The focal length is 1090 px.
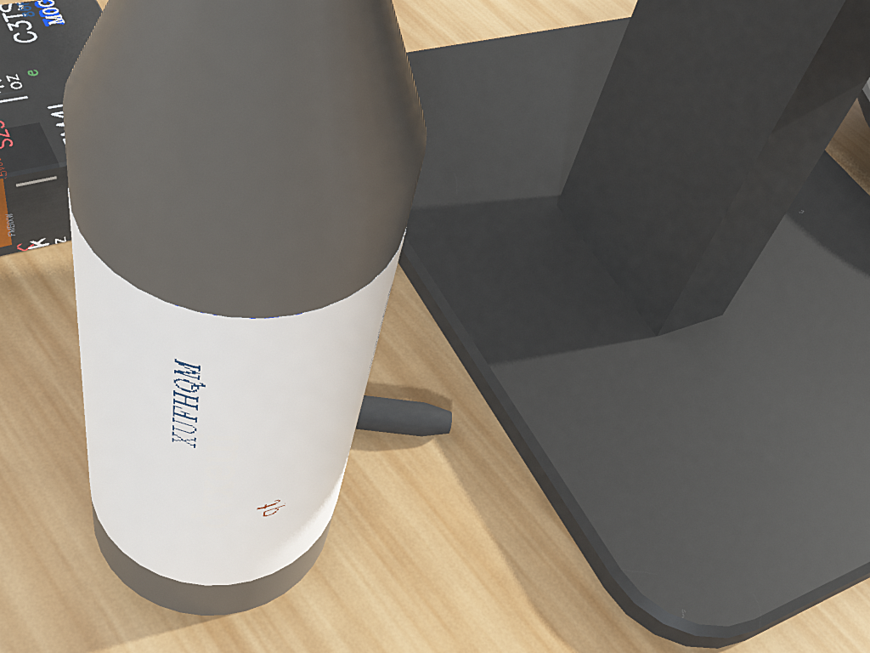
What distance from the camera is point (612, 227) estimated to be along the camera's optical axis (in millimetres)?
316

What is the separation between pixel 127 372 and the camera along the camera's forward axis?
182 mm

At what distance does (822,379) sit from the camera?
31.2 cm

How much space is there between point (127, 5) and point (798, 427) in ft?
0.721

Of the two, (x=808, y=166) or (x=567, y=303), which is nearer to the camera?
(x=808, y=166)

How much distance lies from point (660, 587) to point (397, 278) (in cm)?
11.6

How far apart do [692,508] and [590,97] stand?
0.162m

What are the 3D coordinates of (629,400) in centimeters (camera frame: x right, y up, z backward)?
(5.2, -2.0, -29.3)

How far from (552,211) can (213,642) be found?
0.166 m

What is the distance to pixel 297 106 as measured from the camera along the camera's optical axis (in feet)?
0.474

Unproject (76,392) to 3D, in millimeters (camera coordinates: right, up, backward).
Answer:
(-90, -16, -272)

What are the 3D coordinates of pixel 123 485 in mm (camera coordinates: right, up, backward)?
(-60, -31, -210)

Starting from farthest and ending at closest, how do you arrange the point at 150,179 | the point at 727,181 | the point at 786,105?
the point at 727,181
the point at 786,105
the point at 150,179

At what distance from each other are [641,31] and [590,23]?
12.9 centimetres

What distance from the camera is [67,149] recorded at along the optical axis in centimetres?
16.1

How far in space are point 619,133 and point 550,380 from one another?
0.235ft

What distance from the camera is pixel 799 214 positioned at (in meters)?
0.359

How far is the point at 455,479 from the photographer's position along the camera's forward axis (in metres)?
0.278

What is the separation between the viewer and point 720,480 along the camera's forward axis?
0.925 ft

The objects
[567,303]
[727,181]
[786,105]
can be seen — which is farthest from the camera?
[567,303]

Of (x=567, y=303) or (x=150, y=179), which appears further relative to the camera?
(x=567, y=303)

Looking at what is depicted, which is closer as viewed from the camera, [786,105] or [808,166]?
[786,105]

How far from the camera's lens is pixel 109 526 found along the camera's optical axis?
229 millimetres
